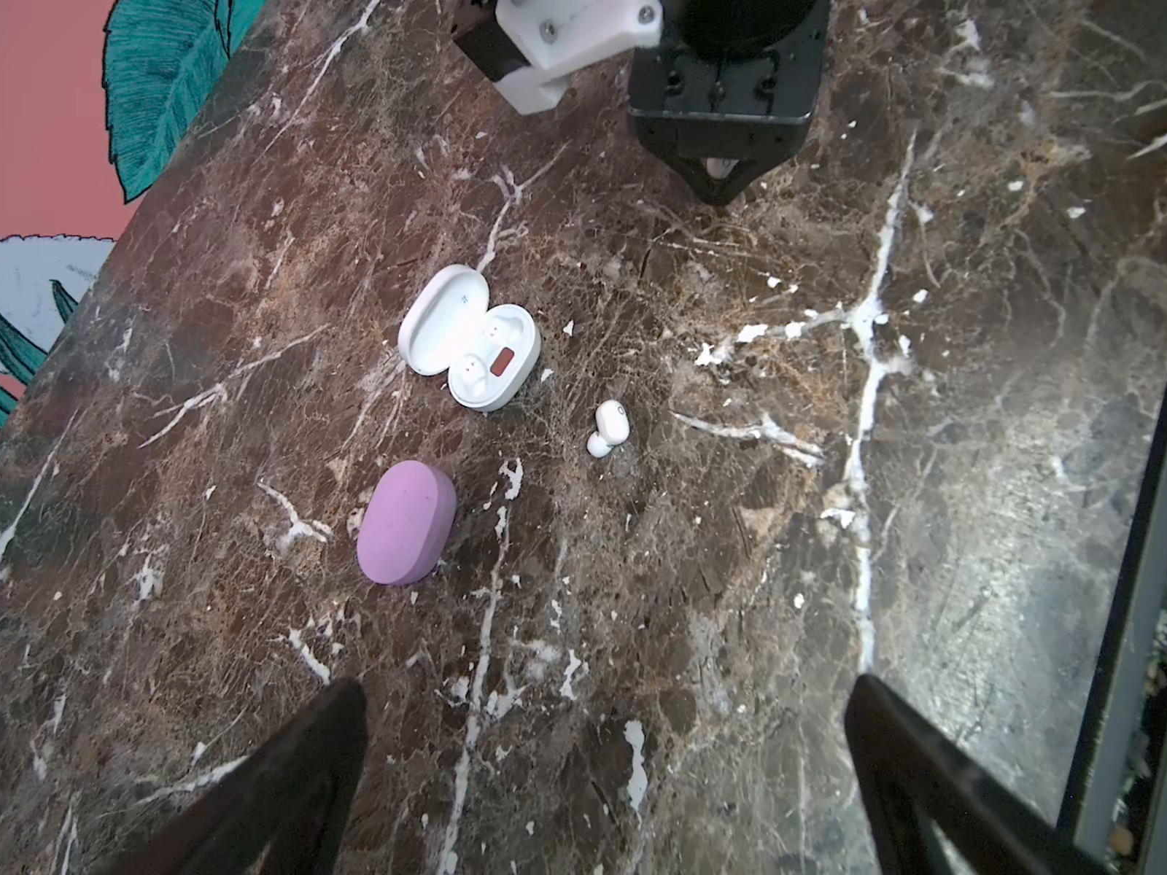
Is the gripper opening of 3 in wide enough to fit around the lilac case at (408, 518)? True or false?
Answer: true
To get the white charging case at (447, 317) onto the lilac case at (408, 518), is the required image direction down or up?
Answer: down
Say right or left: which way should the lilac case at (408, 518) move to be centred horizontally in this photo?
Answer: right
